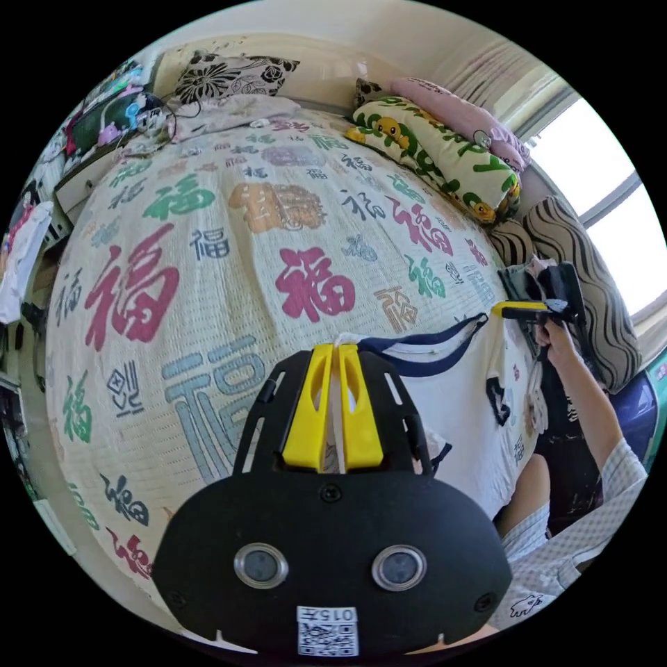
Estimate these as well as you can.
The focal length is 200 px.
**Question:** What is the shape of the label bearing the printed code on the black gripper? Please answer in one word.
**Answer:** Rectangular

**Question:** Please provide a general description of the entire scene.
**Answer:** The photo is a fisheye view of a bedroom, dominated by a bed with a cream cover decorated with large multicoloured Chinese characters. Several patterned pillows and cushions lie around the bed, and a bright window is on the right. A black gripper with yellow jaws is in the foreground, and a person's arm holding a similar device is visible on the right beside a white garment with dark trim.

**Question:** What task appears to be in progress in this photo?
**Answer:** A person appears to be using hand-held grippers to handle or fold a white garment on a bed.

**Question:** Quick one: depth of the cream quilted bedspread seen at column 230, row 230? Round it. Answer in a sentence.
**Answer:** That's 31cm.

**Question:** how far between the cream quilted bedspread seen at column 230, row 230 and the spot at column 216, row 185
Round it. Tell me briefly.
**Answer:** approx 19cm

